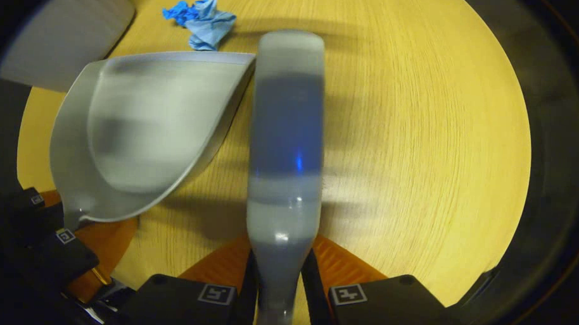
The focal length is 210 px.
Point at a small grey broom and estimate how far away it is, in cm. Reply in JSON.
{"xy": [286, 138], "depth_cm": 8.0}
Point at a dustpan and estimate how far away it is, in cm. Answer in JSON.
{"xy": [144, 133], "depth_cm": 17.6}
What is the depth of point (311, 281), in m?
0.084
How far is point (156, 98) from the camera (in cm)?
17.4
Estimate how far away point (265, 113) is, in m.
0.081
